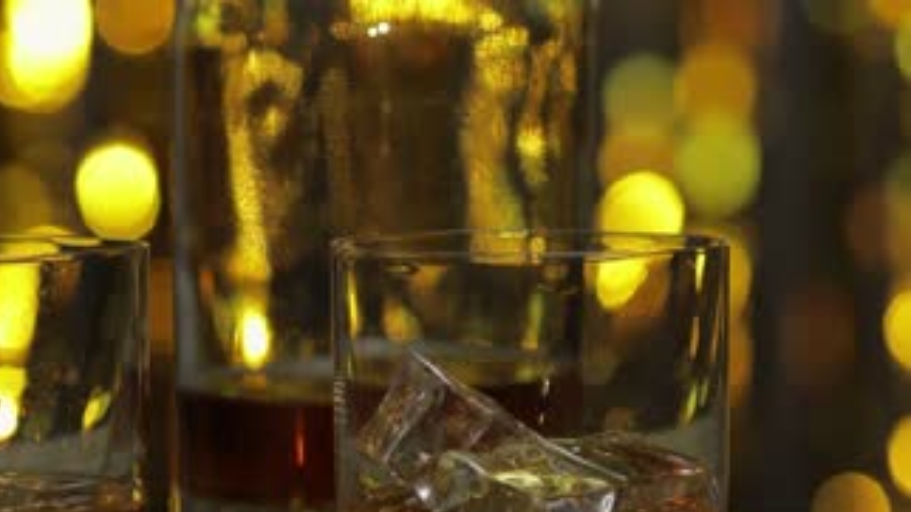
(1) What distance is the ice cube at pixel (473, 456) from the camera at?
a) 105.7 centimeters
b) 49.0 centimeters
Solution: a
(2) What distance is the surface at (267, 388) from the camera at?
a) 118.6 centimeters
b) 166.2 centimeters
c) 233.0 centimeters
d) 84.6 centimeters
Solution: a
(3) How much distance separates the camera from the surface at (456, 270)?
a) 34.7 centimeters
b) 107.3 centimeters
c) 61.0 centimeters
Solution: b
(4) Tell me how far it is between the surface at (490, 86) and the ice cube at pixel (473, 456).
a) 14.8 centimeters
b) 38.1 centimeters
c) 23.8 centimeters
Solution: a
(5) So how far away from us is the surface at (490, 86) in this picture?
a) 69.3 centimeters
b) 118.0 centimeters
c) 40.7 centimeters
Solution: b
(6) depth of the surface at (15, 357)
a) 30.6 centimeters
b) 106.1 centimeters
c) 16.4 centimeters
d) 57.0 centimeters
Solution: b
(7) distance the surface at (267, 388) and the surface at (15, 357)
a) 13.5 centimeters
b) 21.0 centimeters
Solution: a
